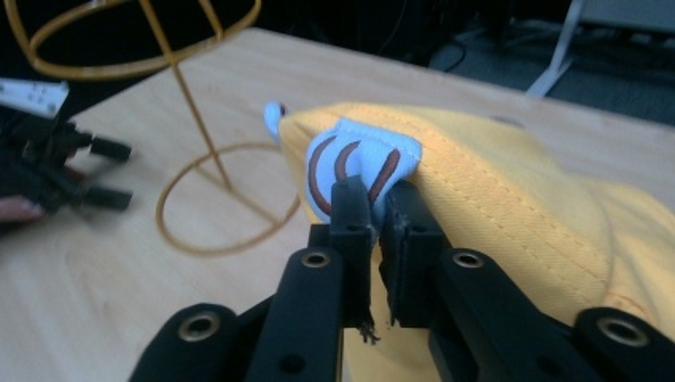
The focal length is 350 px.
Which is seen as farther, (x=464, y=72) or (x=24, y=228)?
(x=464, y=72)

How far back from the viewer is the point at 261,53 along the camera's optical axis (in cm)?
61.6

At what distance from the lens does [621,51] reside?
1585mm

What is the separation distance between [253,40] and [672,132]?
0.64 m

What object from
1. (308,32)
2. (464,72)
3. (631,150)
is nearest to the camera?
(631,150)

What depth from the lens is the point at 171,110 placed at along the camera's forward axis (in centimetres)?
51.3

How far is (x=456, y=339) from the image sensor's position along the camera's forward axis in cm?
7.1

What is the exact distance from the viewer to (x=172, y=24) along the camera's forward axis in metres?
1.09

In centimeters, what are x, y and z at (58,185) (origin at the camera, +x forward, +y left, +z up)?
(32.3, 26.3, 0.5)

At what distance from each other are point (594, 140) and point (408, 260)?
1.275 feet

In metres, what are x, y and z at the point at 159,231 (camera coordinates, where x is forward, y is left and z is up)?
(0.345, 0.177, -0.041)

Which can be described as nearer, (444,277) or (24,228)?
(444,277)

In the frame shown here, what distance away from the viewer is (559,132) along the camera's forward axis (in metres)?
0.38

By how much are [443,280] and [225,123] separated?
0.45 m

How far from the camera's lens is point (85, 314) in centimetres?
29.0

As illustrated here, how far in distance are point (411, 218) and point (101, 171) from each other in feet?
1.53

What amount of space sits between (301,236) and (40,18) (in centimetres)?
99.8

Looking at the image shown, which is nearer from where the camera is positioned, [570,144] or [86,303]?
[86,303]

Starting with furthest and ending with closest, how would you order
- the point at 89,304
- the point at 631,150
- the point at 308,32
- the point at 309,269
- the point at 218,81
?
the point at 308,32 > the point at 218,81 > the point at 631,150 > the point at 89,304 > the point at 309,269

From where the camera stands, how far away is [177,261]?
318 millimetres

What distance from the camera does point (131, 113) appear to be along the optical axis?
518 mm

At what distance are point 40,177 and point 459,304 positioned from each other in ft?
1.27

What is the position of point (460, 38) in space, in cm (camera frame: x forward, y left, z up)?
(187.5, -67.5, 82.6)
